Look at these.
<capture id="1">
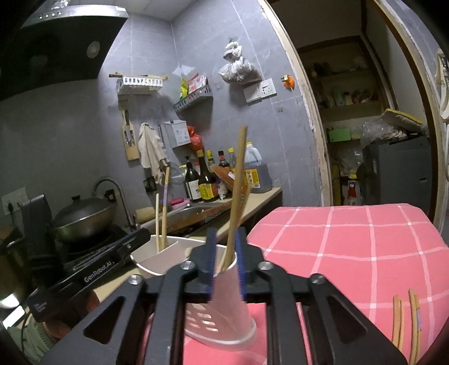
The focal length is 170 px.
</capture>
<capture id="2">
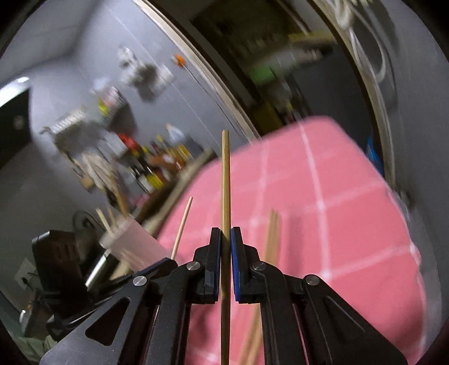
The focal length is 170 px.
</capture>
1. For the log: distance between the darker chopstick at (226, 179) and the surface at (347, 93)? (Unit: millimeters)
1213
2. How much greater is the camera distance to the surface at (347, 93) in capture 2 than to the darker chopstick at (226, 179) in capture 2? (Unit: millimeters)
650
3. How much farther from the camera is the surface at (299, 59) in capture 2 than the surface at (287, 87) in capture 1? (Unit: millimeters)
174
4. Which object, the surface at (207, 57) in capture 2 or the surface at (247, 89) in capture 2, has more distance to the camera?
surface at (247, 89) in capture 2
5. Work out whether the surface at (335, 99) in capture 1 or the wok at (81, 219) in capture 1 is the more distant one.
surface at (335, 99) in capture 1
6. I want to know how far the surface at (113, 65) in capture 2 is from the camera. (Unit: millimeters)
752
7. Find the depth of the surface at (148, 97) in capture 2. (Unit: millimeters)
860
